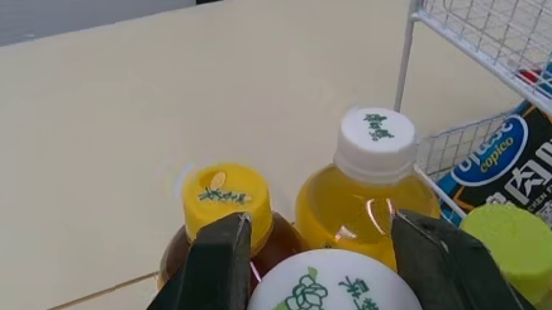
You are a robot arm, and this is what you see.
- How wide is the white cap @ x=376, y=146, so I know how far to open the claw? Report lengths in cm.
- Just about 2.9 cm.
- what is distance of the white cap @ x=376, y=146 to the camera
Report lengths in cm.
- It's 18.1 cm away.
